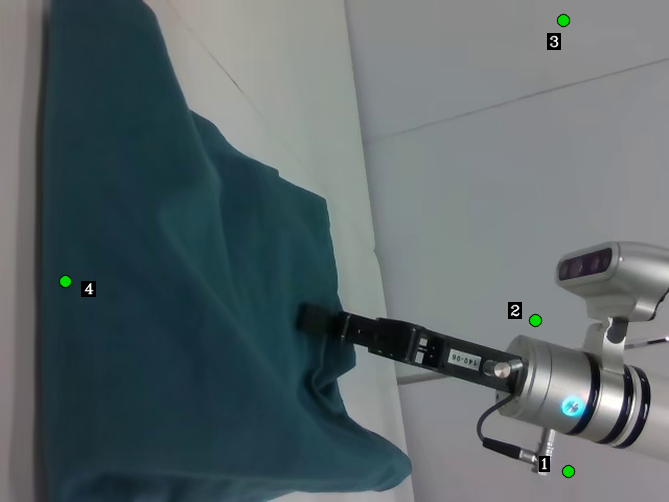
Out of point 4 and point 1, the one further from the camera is point 1.
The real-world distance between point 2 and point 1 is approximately 18cm.
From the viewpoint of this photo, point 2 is 82cm away.
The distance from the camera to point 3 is 93cm.
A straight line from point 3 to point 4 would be 88cm long.
